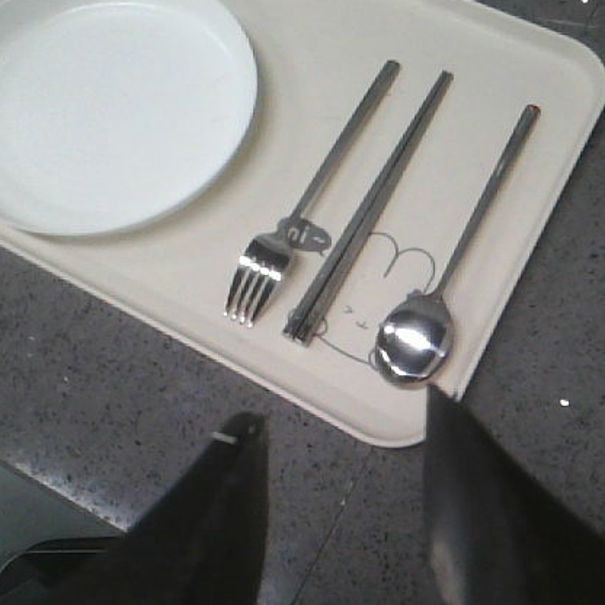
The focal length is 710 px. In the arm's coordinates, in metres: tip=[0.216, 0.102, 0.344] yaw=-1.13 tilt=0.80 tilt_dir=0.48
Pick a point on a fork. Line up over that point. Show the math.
Fork: at (263, 261)
Spot straight below the gripper: (376, 556)
Error right in the image ≈ -0.052 m
Error up in the image ≈ 0.140 m
Image right, in the arm's axes = (cos(yaw), sin(yaw)) = (cos(-1.13), sin(-1.13)) = (0.427, -0.904)
Image up, in the arm's axes = (-sin(yaw), cos(yaw)) = (0.904, 0.427)
Move = error right * image right + error up * image up = -0.052 * (0.427, -0.904) + 0.140 * (0.904, 0.427) = (0.104, 0.107) m
New position = tip + move = (0.216, 0.102) + (0.104, 0.107) = (0.320, 0.209) m
Length of the move = sqrt(0.104^2 + 0.107^2) = 0.149 m
Already lined up (within 0.02 m)? 0.149 >= 0.02, so no
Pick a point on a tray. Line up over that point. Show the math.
Tray: at (326, 13)
Spot straight below the gripper: (376, 556)
Error right in the image ≈ -0.020 m
Error up in the image ≈ 0.312 m
Image right, in the arm's axes = (cos(yaw), sin(yaw)) = (cos(-1.13), sin(-1.13)) = (0.427, -0.904)
Image up, in the arm's axes = (-sin(yaw), cos(yaw)) = (0.904, 0.427)
Move = error right * image right + error up * image up = -0.020 * (0.427, -0.904) + 0.312 * (0.904, 0.427) = (0.274, 0.151) m
New position = tip + move = (0.216, 0.102) + (0.274, 0.151) = (0.490, 0.253) m
Length of the move = sqrt(0.274^2 + 0.151^2) = 0.313 m
Already lined up (within 0.02 m)? 0.313 >= 0.02, so no
